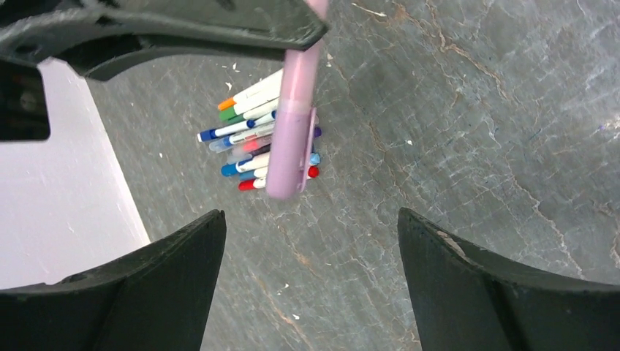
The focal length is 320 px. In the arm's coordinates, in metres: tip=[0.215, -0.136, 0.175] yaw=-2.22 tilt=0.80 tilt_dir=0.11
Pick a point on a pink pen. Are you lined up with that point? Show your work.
Pink pen: pixel (291, 139)
Where the gripper would land if lowered straight down: (421, 146)
Error right in the picture ≈ -0.008 m
Error up in the picture ≈ 0.037 m
Picture right, in the arm's axes = (cos(yaw), sin(yaw)) = (cos(-2.22), sin(-2.22)) = (-0.605, -0.797)
Picture up, in the arm's axes = (-sin(yaw), cos(yaw)) = (0.797, -0.605)
Move = error right × picture right + error up × picture up = -0.008 × (-0.605, -0.797) + 0.037 × (0.797, -0.605) = (0.034, -0.016) m
New position = tip + move = (0.215, -0.136) + (0.034, -0.016) = (0.249, -0.152) m
Length of the move = √(0.034² + (-0.016)²) = 0.038 m
Lined up (within 0.02 m)? 0.038 ≥ 0.02, so no
